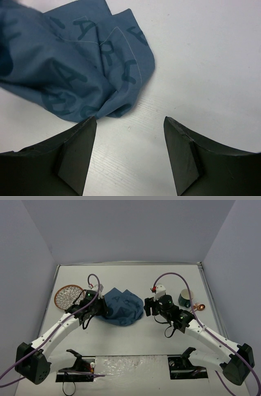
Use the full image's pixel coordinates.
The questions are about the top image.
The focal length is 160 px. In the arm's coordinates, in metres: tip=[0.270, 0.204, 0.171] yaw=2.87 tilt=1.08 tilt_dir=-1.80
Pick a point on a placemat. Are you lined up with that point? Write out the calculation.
Placemat: at (77, 73)
Going straight down, the gripper lands at: (137, 126)
Error right in the image ≈ -0.098 m
Error up in the image ≈ 0.087 m
Image right, in the arm's axes = (cos(yaw), sin(yaw)) = (cos(2.87), sin(2.87)) = (-0.963, 0.268)
Image up, in the arm's axes = (-sin(yaw), cos(yaw)) = (-0.268, -0.963)
Move = error right * image right + error up * image up = -0.098 * (-0.963, 0.268) + 0.087 * (-0.268, -0.963) = (0.071, -0.110) m
Target = tip + move = (0.270, 0.204) + (0.071, -0.110) = (0.341, 0.094) m
Distance to move = sqrt(0.071^2 + (-0.110)^2) = 0.131 m
Lined up (within 0.02 m)? 0.131 >= 0.02, so no
